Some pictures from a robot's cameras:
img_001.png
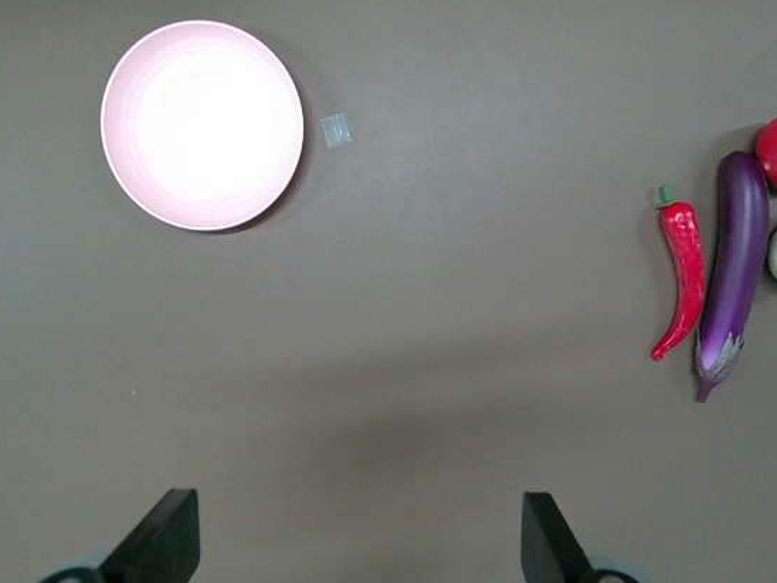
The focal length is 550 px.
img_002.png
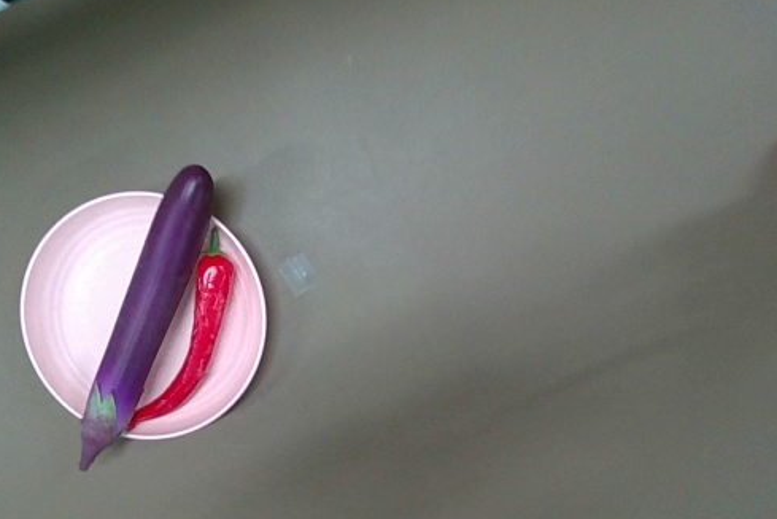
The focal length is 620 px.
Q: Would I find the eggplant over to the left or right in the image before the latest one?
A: right
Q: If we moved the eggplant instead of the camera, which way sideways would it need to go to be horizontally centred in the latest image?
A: right
